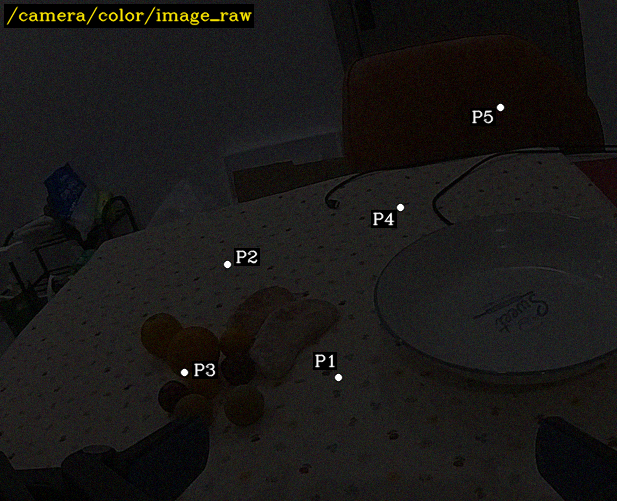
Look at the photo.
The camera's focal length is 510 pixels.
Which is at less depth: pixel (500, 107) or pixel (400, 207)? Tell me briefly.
Pixel (400, 207), by the look of it.
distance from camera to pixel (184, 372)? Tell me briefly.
Maybe 15.1 inches.
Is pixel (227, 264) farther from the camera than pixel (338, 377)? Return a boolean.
True
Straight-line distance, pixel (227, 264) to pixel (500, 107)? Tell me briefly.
Best guess: 22.1 inches.
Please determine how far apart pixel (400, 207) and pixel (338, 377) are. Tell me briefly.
About 11.5 inches, straight-line.
